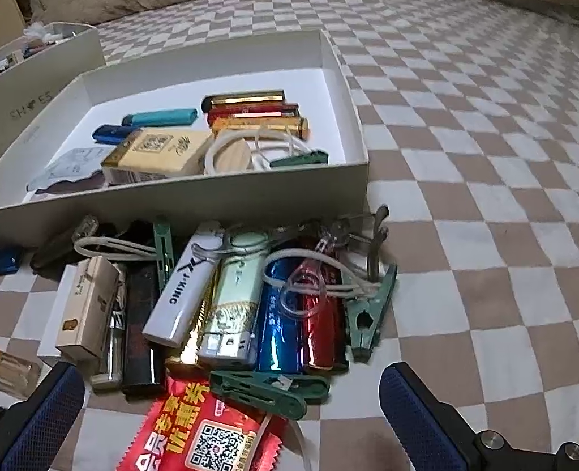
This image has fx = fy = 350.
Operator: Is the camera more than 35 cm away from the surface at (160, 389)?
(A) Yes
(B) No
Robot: B
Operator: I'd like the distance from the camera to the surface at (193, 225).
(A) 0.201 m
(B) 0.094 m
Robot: A
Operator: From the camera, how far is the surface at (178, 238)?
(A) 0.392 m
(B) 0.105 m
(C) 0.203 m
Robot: C
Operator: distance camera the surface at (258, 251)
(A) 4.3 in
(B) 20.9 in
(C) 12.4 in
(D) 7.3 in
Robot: D
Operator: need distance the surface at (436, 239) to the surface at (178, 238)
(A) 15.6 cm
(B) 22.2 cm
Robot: A
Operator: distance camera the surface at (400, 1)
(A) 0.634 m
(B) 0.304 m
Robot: A
